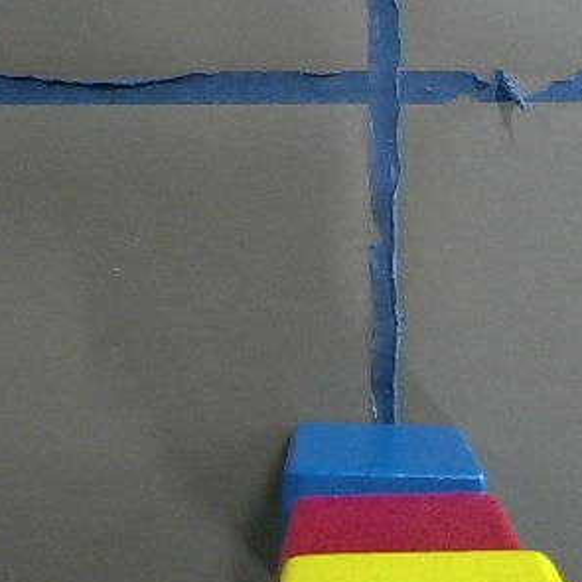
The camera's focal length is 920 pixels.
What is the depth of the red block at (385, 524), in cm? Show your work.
Actual size ≈ 4.7 cm
Opposite edges: (289, 528), (508, 519)
Size in pixels = √((508 − 289)² + (528 − 519)²) = 219 px
Depth = focal length × actual size / size in pixels = 920 × 4.7 / 219 = 19.7 cm
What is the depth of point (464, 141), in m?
0.28
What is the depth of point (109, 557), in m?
0.27
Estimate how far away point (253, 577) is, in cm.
26.9
